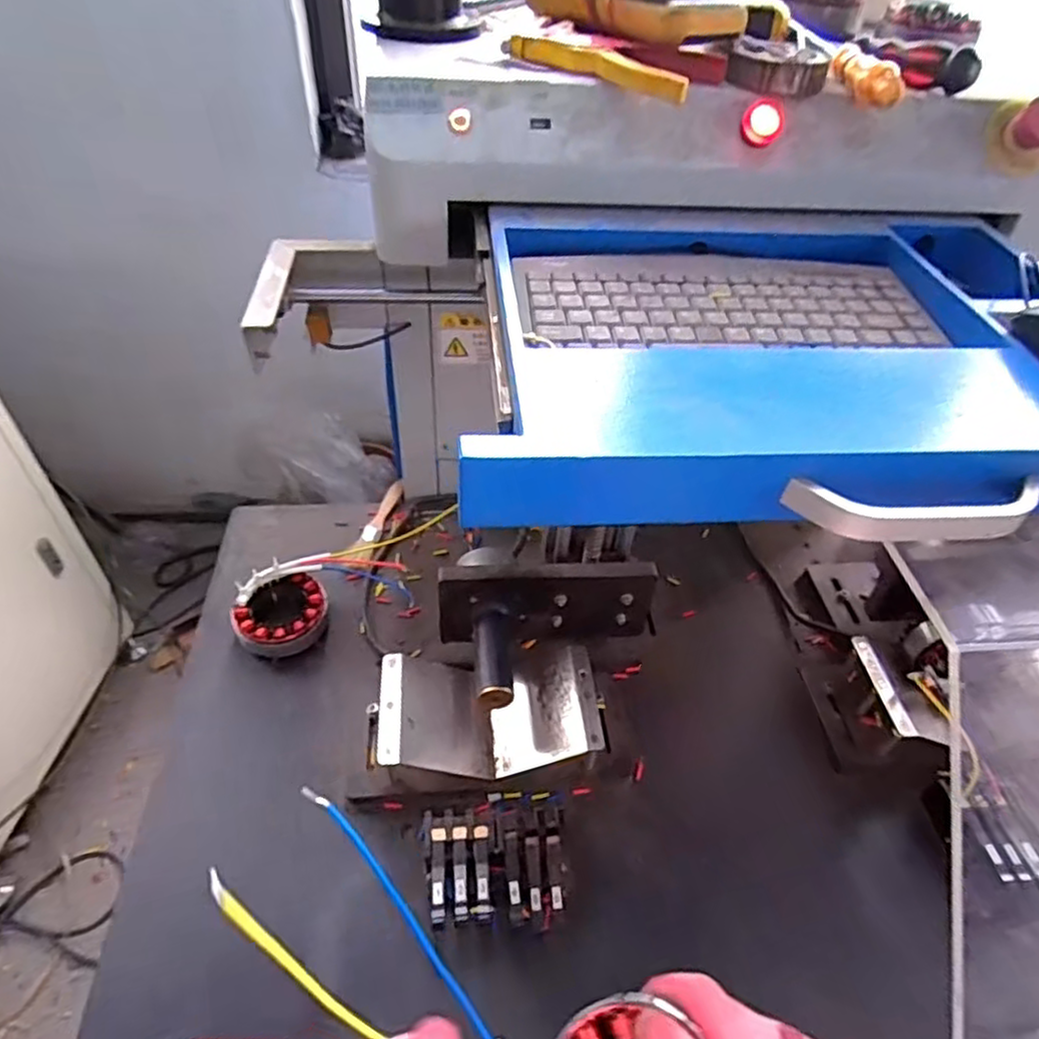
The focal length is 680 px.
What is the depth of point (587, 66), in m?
0.507
